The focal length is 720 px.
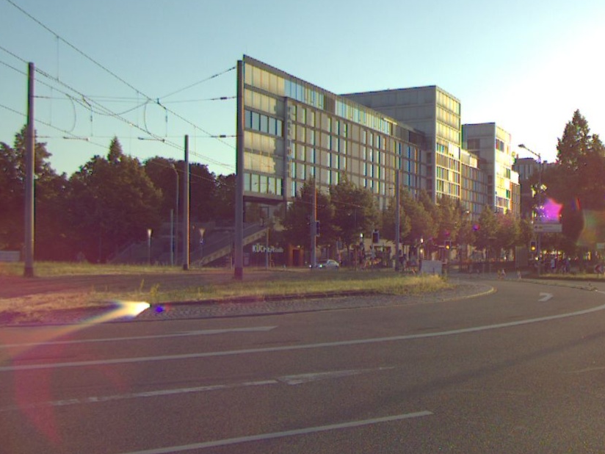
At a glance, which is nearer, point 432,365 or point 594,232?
point 432,365

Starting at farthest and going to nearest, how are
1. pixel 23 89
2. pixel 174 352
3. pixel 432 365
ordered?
pixel 23 89 > pixel 174 352 > pixel 432 365

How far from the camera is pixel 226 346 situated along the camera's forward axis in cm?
997

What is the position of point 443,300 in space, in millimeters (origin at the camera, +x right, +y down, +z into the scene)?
(3528, 1744, 17676)

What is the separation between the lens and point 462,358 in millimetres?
8803

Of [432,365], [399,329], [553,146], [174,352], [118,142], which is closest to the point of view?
[432,365]

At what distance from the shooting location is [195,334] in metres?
11.1

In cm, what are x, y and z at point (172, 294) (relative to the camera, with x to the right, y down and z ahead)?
(-285, 145, 1643)

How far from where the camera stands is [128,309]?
1438cm

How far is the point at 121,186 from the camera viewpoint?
242 ft

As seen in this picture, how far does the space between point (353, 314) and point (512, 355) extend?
202 inches

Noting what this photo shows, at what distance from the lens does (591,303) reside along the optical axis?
17517mm

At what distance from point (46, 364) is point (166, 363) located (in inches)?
52.9

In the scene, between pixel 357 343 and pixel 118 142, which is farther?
pixel 118 142

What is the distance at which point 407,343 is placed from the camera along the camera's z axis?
33.8 ft

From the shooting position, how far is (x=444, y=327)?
12.2 m

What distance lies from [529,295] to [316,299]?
674cm

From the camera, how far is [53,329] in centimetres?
1151

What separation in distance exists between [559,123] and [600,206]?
10.3 m

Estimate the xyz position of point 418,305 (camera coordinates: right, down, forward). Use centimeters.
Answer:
(266, 170, 1622)

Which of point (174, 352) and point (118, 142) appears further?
point (118, 142)

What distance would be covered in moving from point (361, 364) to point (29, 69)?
27204 millimetres

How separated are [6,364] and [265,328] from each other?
4.21 m
